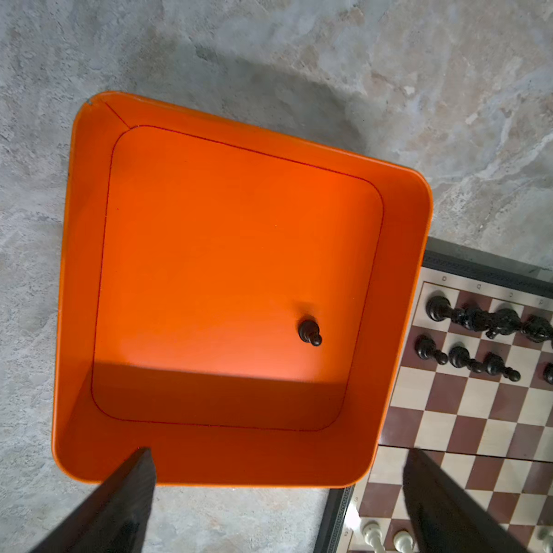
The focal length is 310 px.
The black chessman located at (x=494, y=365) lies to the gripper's right.
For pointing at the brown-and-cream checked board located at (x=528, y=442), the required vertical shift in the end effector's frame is down.
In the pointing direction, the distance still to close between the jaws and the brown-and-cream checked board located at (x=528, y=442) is 122 mm.
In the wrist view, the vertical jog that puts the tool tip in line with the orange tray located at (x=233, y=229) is 25 mm up.
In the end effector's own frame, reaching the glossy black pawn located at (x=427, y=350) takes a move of 111 mm right, 55 mm down and 121 mm forward.
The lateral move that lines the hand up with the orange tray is 27 mm left.
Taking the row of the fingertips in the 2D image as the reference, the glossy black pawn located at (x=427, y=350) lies above it.
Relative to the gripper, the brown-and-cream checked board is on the right.
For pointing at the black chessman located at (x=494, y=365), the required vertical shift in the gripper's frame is down.
